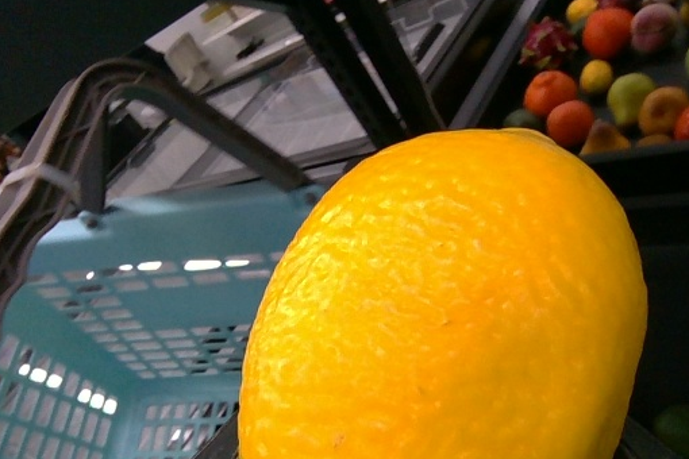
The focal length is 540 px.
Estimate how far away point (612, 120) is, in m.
0.99
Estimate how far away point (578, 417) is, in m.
0.07
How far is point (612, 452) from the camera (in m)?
0.07
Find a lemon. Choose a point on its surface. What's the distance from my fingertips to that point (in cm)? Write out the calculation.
Where the fingertips would meet: at (420, 414), depth ≈ 10.0 cm
Lemon: at (446, 338), depth ≈ 6.5 cm
Ahead = object depth − fingertip depth = 6.5 − 10.0 = -3.5 cm
Right of the fingertips ≈ 0.0 cm
Down from the fingertips ≈ -1.7 cm
Distance = √(ahead² + right² + down²) = √((-3.5)² + 0.0² + (-1.7)²) = 3.9 cm
